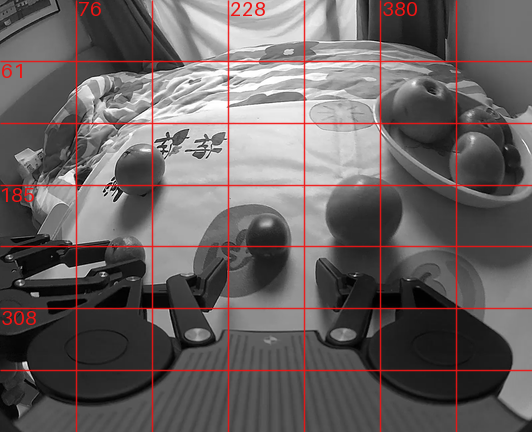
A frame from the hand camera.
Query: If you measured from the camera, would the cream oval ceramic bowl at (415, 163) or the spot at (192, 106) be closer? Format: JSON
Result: {"result": "cream oval ceramic bowl at (415, 163)"}
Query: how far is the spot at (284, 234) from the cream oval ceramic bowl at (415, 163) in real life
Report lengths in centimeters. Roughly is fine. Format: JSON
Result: {"result_cm": 12}
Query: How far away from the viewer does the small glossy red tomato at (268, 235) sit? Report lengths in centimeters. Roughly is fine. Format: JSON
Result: {"result_cm": 17}
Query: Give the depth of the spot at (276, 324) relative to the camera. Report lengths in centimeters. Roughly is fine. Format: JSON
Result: {"result_cm": 15}
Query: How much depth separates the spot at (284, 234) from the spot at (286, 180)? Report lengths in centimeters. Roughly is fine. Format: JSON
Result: {"result_cm": 6}
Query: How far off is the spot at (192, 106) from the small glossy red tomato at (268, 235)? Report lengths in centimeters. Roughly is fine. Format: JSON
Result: {"result_cm": 83}
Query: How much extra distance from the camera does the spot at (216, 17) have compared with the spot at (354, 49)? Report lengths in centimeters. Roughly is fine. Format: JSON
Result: {"result_cm": 31}
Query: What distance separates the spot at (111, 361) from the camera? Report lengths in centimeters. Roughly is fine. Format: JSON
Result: {"result_cm": 4}
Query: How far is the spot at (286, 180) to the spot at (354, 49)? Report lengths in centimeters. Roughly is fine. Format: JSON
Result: {"result_cm": 103}
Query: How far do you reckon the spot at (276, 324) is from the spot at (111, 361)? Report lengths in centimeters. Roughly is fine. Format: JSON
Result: {"result_cm": 13}
